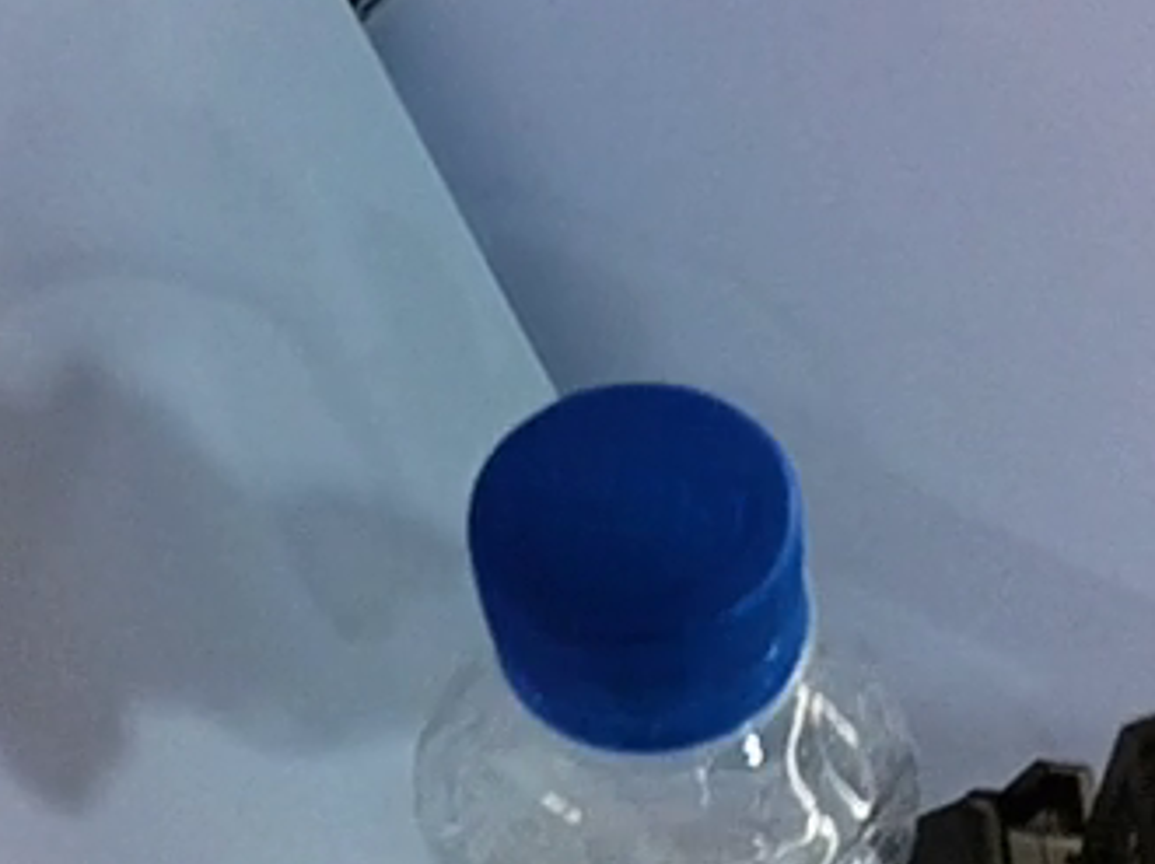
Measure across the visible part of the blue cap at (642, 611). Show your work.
Physical span ≈ 3.5 cm
Opposite edges: (625, 385), (653, 751)
Apparent span = √((653 - 625)² + (751 - 385)²) = 367 px
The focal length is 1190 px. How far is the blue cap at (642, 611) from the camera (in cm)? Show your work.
Depth = focal length · physical span / apparent span = 1190 · 3.5 / 367 = 11.3 cm
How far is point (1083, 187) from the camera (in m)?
0.65
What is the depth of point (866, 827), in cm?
14.5
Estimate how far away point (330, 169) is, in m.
0.70
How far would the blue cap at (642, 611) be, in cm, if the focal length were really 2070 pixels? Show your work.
Depth = focal length · physical span / apparent span = 2070 · 3.5 / 367 = 19.7 cm
